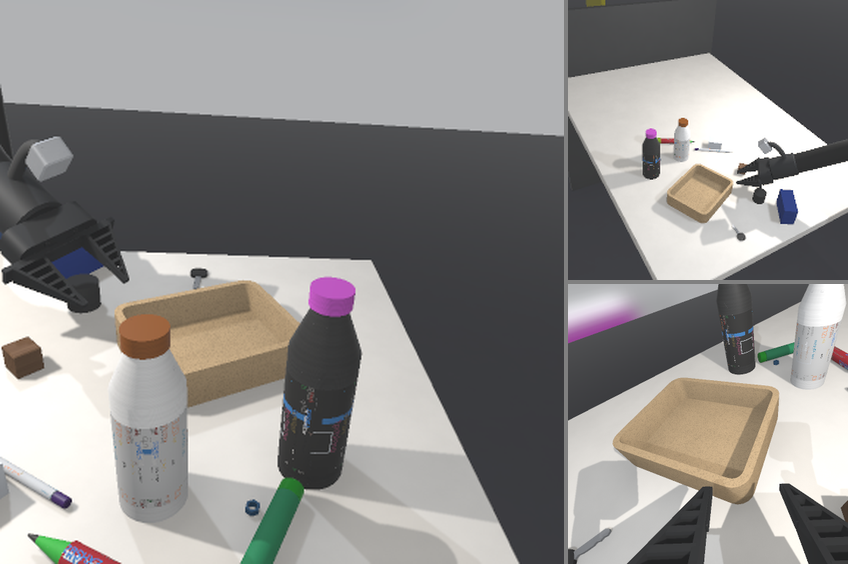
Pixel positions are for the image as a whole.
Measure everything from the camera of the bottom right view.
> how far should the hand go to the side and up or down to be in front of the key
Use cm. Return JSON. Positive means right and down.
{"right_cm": -14.6, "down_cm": 7.8}
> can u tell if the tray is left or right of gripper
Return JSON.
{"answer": "left"}
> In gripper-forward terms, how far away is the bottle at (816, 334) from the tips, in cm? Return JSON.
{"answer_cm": 12.5}
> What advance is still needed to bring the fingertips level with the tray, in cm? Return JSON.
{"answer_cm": 11.0}
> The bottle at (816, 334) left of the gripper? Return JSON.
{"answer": false}
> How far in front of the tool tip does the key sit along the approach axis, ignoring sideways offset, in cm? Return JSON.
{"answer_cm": 1.1}
